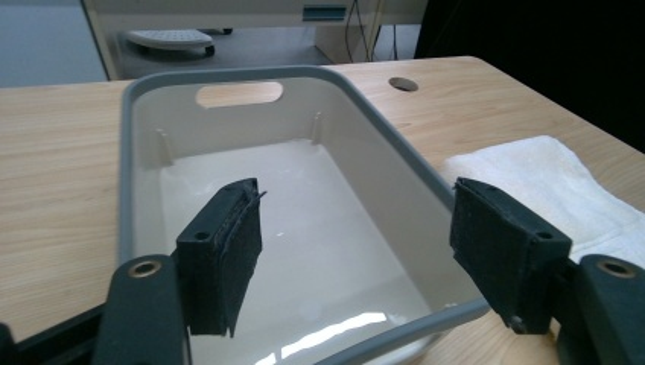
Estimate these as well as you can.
<question>Which of the folded white towel at (546, 175) and the spot at pixel (504, 332) is the camera farther from? (Use "null" if it's out of view.)</question>
<answer>the folded white towel at (546, 175)</answer>
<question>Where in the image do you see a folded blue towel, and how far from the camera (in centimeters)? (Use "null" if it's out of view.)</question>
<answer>null</answer>
<question>In this picture, how far from the camera is the spot at pixel (49, 154), in centimeters?</question>
<answer>31.6 cm</answer>
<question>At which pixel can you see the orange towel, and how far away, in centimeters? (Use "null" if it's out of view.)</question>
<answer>null</answer>
